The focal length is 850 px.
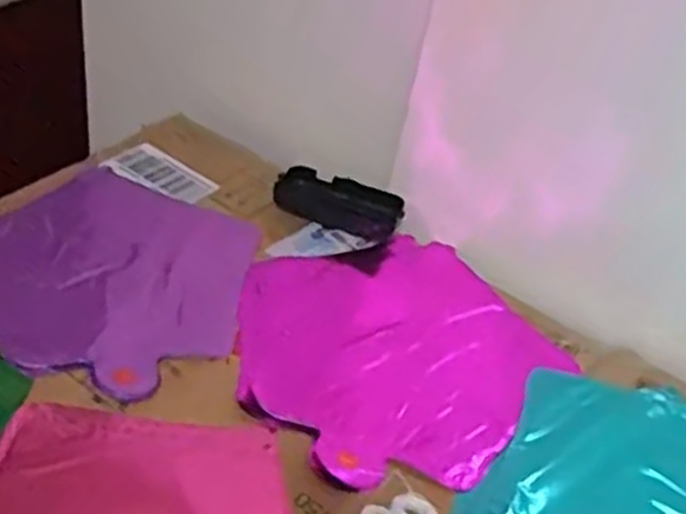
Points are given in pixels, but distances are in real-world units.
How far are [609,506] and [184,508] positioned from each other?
0.274 meters

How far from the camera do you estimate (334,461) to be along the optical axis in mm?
557

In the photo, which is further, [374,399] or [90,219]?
[90,219]

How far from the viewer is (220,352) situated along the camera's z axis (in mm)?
622

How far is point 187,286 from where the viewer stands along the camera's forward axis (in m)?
0.666

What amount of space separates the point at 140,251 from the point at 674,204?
1.339 ft

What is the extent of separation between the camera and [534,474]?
1.910 ft

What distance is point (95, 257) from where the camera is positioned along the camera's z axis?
66.7 cm

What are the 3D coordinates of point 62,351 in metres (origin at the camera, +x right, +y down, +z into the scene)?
(-0.201, 0.067, 0.580)

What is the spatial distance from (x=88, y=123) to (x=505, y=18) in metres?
0.644

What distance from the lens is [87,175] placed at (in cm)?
77.0

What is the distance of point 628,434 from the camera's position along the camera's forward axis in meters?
0.621

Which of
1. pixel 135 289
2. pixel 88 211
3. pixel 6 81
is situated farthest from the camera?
pixel 6 81

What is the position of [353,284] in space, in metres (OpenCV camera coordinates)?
(0.005, 0.024, 0.710)

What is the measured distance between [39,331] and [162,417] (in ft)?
0.387

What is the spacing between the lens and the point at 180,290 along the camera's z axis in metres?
0.661

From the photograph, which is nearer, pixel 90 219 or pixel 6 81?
pixel 90 219

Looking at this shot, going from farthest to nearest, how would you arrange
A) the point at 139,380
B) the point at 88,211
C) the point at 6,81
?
the point at 6,81 > the point at 88,211 > the point at 139,380

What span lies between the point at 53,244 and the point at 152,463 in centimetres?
23.1

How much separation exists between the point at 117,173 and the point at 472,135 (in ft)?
1.033

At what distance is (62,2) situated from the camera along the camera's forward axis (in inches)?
41.50

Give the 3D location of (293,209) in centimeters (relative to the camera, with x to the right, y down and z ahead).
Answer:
(-4.8, -4.1, 77.0)

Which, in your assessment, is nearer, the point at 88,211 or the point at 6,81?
the point at 88,211
